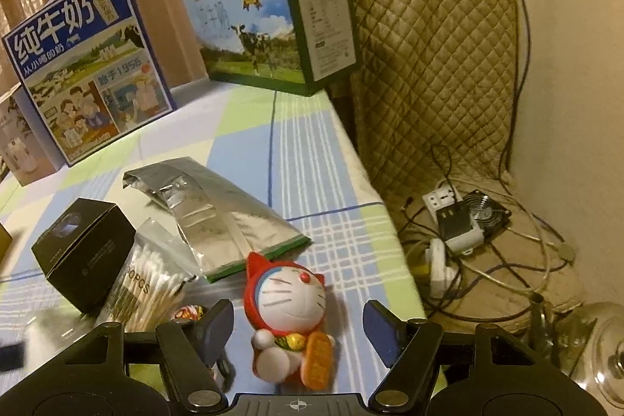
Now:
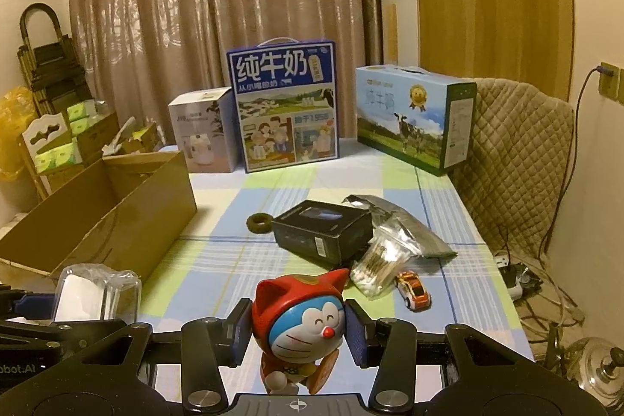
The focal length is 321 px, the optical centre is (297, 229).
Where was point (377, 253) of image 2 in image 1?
[125, 286]
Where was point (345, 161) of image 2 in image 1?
[184, 110]
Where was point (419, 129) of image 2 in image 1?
[264, 35]
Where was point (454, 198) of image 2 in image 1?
[329, 124]
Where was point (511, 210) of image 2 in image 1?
[450, 122]
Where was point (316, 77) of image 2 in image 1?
[109, 17]
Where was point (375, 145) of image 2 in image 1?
[227, 77]
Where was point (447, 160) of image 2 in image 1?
[317, 69]
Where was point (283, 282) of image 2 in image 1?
moved
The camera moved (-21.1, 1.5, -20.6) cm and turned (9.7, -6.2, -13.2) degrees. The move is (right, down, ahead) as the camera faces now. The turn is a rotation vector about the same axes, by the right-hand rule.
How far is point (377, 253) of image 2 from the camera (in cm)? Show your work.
Same point in image 1: (125, 286)
Lens distortion: too large to triangulate
Depth by eye ≈ 41.0 cm
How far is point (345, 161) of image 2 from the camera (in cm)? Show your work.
Same point in image 1: (184, 110)
Lens distortion: too large to triangulate
Depth by eye ≈ 73.3 cm
